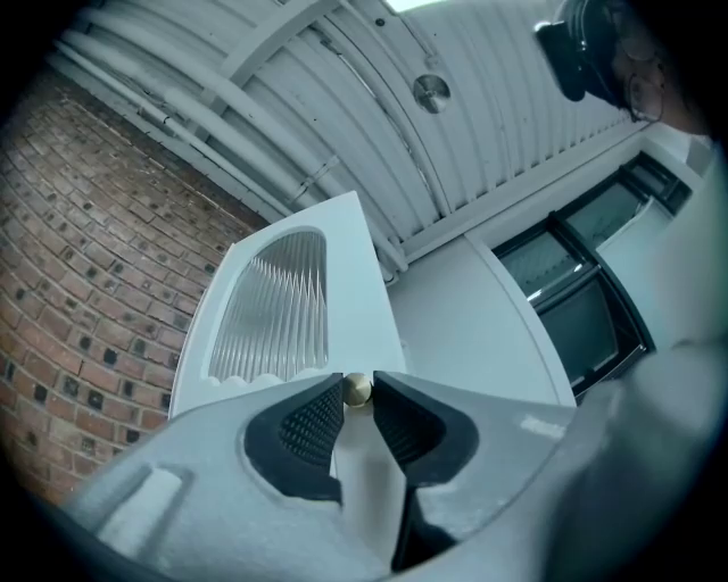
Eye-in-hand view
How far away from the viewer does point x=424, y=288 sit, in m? Around 1.463 m.
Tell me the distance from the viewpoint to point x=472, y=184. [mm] Around 1244 mm.
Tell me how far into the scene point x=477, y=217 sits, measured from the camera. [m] Around 1.305 m.
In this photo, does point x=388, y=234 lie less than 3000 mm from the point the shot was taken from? Yes.
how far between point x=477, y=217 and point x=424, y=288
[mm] Around 808 mm.
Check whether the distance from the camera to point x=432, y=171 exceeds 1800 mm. No.
